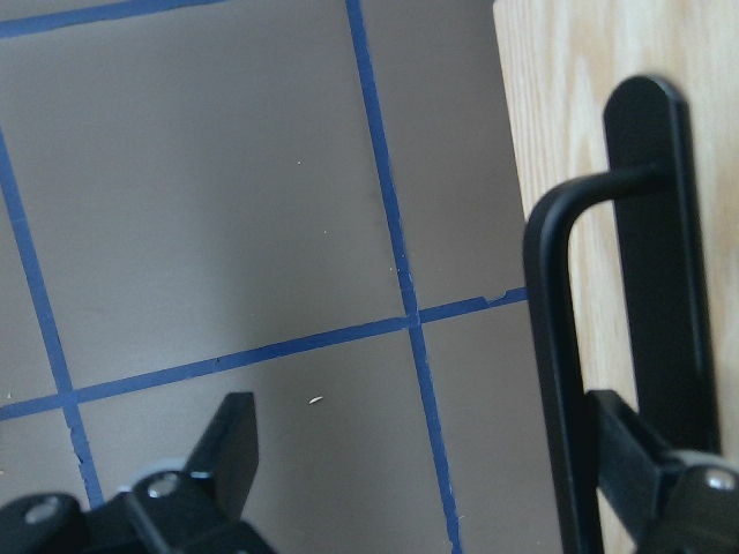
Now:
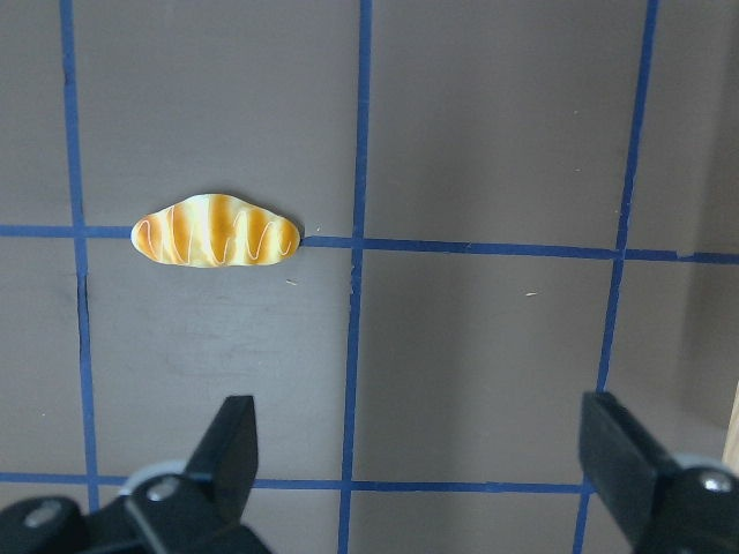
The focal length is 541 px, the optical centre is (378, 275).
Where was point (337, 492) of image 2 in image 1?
out of view
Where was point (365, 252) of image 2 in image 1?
[81, 407]
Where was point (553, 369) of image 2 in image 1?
[378, 484]
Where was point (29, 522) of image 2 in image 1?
on the gripper
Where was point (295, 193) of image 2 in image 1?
out of view
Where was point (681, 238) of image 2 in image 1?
[482, 279]
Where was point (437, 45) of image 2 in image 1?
[89, 128]
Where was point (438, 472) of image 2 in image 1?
out of view
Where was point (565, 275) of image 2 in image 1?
[352, 364]
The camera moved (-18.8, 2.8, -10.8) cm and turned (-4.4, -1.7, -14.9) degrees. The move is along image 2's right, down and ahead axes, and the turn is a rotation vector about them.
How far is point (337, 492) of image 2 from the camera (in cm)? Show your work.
Match in image 1: out of view, so can't triangulate
Estimated depth ≈ 52.3 cm
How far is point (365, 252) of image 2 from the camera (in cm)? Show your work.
Match in image 1: (81, 407)
Lens distortion: small
Corrected for the turn = (81, 407) rotated by (4.4, 1.7, 14.9) degrees = (86, 286)
Disparity in x = 86 − 365 = -279 px
Pixels from centre = 86 − 378 = -292 px
Depth = (focal length × move right − pixels from centre × move ahead) ÷ disparity = (541 × (-18.8) − (-292) × (-10.8)) ÷ (-279) = (-10170.8 − 3153.6) ÷ (-279) = -13324.4 ÷ (-279) = 47.8 cm
